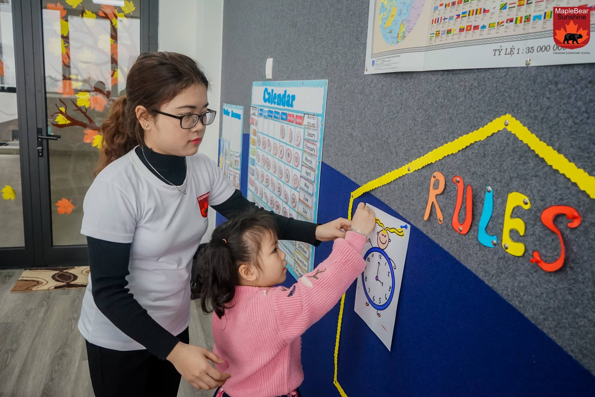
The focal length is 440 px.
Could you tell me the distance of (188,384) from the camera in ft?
6.22

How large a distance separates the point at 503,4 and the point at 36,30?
2.95 metres

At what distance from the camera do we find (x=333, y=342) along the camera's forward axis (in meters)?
1.26

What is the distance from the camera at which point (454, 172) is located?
0.75 meters

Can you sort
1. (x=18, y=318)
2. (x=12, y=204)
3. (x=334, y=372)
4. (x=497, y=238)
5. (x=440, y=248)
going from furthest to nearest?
(x=12, y=204)
(x=18, y=318)
(x=334, y=372)
(x=440, y=248)
(x=497, y=238)

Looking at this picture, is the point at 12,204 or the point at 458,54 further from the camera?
the point at 12,204

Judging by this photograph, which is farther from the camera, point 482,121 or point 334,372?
point 334,372

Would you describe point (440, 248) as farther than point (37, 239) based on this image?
No

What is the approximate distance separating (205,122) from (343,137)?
14.1 inches

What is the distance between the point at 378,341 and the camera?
1014 millimetres

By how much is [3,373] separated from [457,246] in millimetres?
1991

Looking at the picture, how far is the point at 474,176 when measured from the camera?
701 mm

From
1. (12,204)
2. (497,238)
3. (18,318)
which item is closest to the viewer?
(497,238)

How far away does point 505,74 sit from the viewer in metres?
0.63

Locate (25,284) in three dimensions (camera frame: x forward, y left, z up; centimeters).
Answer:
(273, 171, -54)

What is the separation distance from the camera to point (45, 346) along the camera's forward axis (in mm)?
2082

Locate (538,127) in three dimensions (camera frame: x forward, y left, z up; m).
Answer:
(0.58, -0.32, 0.09)

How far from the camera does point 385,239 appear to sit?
0.98 metres

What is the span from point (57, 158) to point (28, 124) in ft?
0.89

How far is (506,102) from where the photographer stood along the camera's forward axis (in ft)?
2.08

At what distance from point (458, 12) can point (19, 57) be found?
290 centimetres

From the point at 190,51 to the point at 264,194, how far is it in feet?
5.36

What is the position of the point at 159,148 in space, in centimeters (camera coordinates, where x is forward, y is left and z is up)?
(104, 33, 12)
